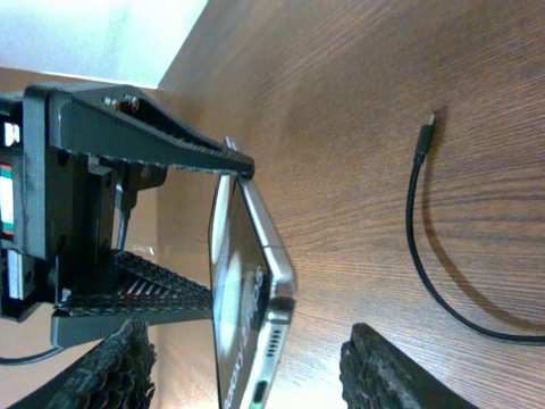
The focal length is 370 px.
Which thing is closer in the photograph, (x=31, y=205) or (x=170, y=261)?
(x=31, y=205)

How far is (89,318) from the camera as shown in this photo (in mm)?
162

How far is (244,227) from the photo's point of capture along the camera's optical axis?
5.12 inches

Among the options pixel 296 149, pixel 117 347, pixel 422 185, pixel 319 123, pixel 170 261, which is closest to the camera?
pixel 117 347

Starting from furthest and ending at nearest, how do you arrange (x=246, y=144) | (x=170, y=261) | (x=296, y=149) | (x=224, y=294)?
(x=170, y=261)
(x=246, y=144)
(x=296, y=149)
(x=224, y=294)

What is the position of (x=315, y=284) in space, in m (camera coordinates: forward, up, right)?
(0.348, -0.075, 0.039)

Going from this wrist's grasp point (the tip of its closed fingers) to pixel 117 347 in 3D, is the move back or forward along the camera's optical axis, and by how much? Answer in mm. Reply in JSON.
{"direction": "back", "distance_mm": 22}

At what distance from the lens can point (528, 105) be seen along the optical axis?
0.647 feet

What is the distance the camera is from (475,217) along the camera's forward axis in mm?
219

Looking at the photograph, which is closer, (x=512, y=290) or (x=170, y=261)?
(x=512, y=290)

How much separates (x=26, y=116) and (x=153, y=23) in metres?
0.636

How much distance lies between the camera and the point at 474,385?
0.217 m

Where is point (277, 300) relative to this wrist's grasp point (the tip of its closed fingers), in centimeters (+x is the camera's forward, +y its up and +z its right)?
(-0.5, 1.1, 0.7)

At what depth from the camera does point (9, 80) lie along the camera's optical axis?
773 millimetres

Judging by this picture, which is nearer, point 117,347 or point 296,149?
point 117,347

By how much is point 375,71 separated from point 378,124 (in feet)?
0.140

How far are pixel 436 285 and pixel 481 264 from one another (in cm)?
3.3

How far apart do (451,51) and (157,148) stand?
196 millimetres

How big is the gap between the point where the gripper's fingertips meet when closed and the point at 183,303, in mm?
96

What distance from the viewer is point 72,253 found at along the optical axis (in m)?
0.184

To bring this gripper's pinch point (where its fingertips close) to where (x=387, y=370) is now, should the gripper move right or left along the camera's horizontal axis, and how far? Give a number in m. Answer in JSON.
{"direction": "right", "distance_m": 0.027}

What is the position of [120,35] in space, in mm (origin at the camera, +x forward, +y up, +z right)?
(705, 332, -299)

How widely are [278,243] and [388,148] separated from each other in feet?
0.648

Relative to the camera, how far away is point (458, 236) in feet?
0.750

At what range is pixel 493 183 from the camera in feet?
0.693

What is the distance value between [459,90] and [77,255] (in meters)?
0.240

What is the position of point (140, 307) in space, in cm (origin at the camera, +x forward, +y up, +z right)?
(17.4, -4.9, -6.4)
